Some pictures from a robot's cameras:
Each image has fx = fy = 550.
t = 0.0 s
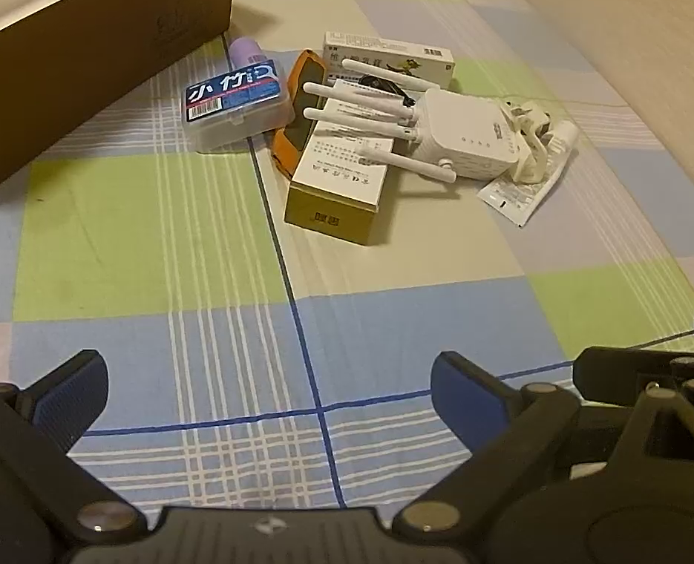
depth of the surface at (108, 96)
That's 41.4cm.
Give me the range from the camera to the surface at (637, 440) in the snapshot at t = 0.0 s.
I'd estimate 7.7cm.
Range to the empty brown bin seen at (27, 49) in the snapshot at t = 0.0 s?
I'd say 30.1cm.
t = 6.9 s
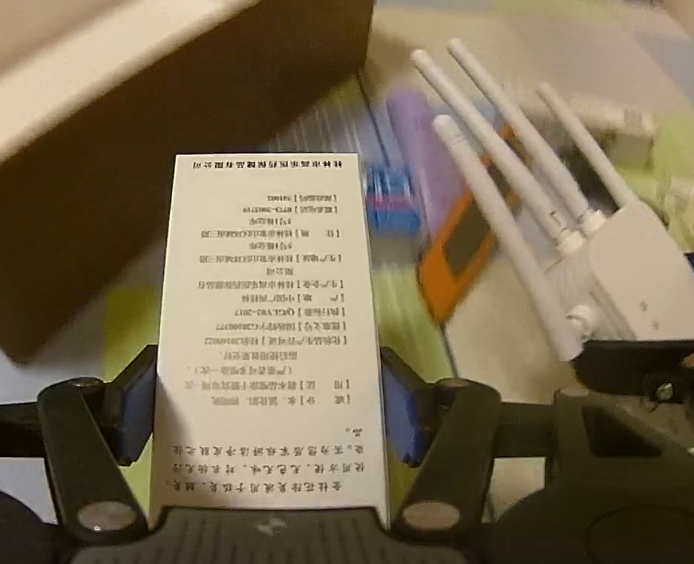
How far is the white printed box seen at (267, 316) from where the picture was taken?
It's roughly 14.2cm from the lens.
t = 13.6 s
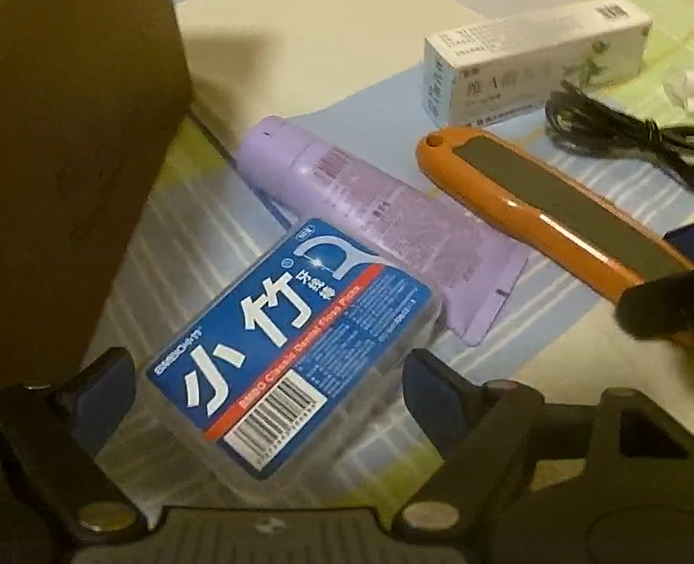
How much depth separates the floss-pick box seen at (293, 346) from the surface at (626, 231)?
Roughly 3.4cm farther from the camera.
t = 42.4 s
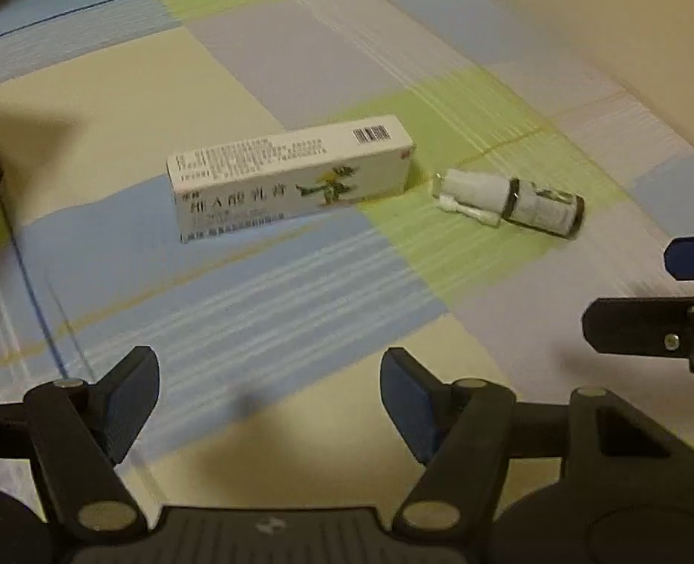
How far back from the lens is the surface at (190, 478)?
21.0cm, roughly.
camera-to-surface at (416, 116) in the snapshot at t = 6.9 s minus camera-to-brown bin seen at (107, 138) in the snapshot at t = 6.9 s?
Something like 15.1cm.
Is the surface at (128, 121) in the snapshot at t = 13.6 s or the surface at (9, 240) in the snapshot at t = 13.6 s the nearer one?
The surface at (9, 240) in the snapshot at t = 13.6 s.
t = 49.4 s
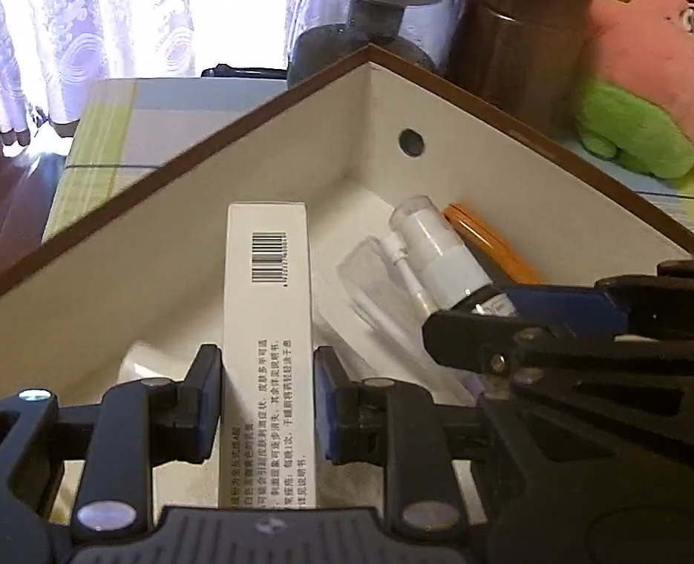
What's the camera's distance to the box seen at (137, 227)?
The depth is 24.0cm.
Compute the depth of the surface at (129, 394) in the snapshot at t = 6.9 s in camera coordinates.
10.9cm from the camera.
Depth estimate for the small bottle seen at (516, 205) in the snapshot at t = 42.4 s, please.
Roughly 29.4cm from the viewpoint.
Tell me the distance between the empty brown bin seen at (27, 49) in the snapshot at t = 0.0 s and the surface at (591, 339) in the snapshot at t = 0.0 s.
Best guess: 44.0cm.
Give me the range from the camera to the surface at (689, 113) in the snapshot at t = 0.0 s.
That's 51.3cm.
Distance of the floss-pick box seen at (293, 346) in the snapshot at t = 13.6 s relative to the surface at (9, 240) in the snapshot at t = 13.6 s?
Straight line: 8.2cm.
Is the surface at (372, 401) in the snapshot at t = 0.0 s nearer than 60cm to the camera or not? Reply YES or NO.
YES
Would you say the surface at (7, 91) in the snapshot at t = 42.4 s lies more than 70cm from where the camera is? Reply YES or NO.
NO
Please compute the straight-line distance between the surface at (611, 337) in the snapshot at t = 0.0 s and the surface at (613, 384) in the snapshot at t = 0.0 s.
Roughly 22.0cm in a straight line.
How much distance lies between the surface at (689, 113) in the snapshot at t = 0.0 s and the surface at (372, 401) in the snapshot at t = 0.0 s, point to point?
They're about 48.7cm apart.
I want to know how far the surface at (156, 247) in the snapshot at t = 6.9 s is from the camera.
29.7cm, roughly.
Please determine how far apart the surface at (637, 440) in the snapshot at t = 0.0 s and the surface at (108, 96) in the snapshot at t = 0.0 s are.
I'd say 45.3cm.
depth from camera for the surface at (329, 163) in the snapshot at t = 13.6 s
It's 19.7cm away.
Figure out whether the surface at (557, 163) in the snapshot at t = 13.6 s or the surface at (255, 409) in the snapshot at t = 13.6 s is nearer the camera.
It's the surface at (255, 409) in the snapshot at t = 13.6 s.
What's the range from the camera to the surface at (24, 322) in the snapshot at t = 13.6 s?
Depth: 13.9cm.
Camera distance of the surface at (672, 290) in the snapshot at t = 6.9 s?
The surface at (672, 290) in the snapshot at t = 6.9 s sits about 17.9cm away.
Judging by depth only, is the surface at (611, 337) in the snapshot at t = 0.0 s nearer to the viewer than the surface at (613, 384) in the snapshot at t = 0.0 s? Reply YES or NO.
NO
